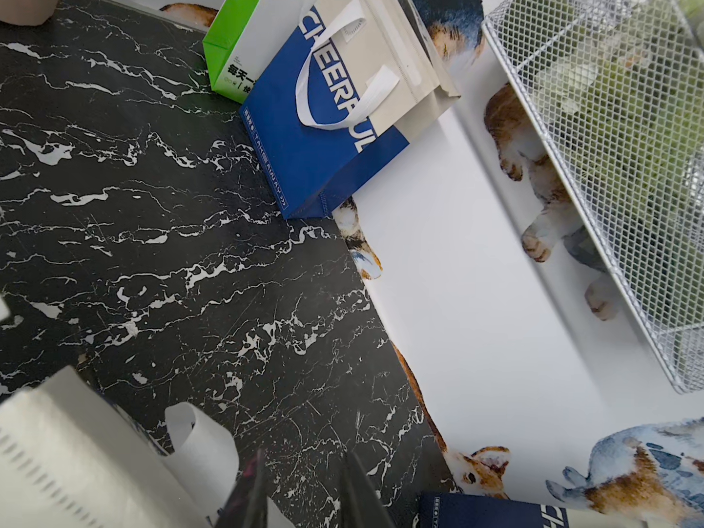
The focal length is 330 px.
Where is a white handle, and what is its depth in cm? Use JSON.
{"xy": [382, 84], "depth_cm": 38.5}
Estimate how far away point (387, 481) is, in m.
0.473
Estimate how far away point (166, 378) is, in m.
0.333
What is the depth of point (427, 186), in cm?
52.9
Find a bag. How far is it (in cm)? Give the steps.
Position in the image: (356, 65)
Edges: (288, 38), (392, 158)
Apparent size = sqrt((392 - 288)^2 + (158 - 38)^2) = 159 px
True size ≈ 21.3 cm
Depth = focal length * true size / apparent size = 330 * 21.3 / 159 = 44.2 cm
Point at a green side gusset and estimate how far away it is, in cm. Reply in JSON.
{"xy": [238, 6], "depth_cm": 46.5}
